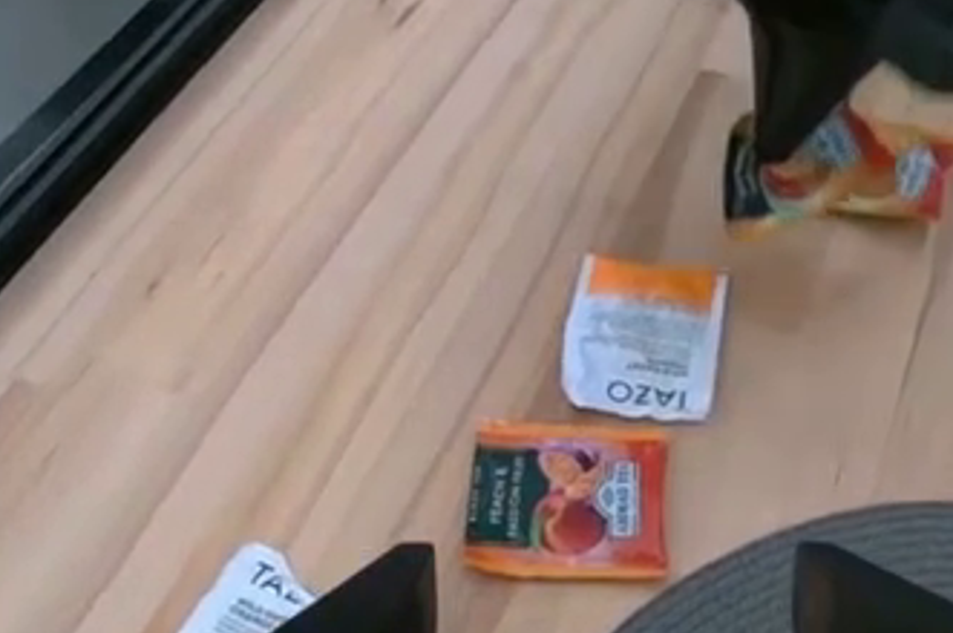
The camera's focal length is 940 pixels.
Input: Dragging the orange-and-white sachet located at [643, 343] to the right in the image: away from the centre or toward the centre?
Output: Away from the centre
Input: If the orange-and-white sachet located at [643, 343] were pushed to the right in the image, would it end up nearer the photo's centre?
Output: No
